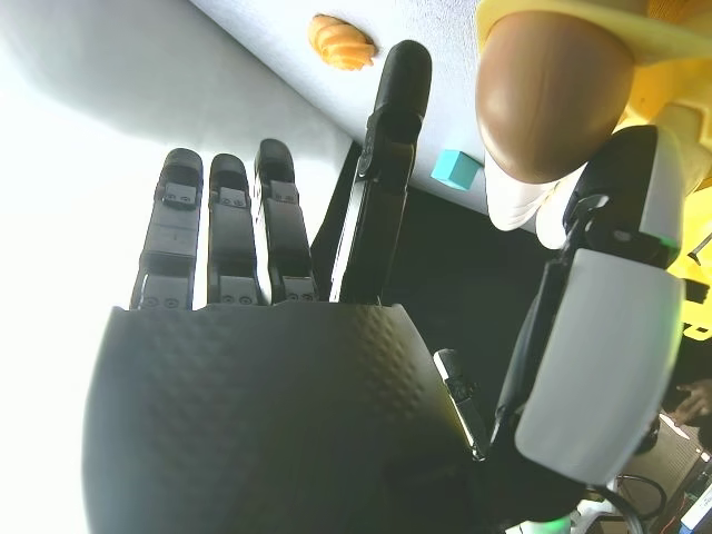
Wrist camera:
- what is distance of point (125, 179) to the camera
Use metres.
- Maybe 0.299 m.
- So how far away from us is point (324, 32) in this picture (metres)?
- Somewhere near 0.199 m.
- I need to know which of point (207, 112) and point (33, 176) is farther from the camera.
- Probably point (207, 112).
- What's the camera depth reading for point (164, 135) (metres)?
- 0.304 m or so.
- Q: distance between point (33, 176) and point (324, 32) (metres)?
- Looks like 0.235 m.
- Can you tell me whether point (135, 63) or point (478, 224) is closer to the camera?
- Should be point (135, 63).
- What is the Euclidean distance between point (125, 179) and point (164, 135) (metres)?
- ~0.051 m
- Based on this photo, what's the distance between point (207, 112) and point (135, 63) (metres)?
- Around 0.074 m.
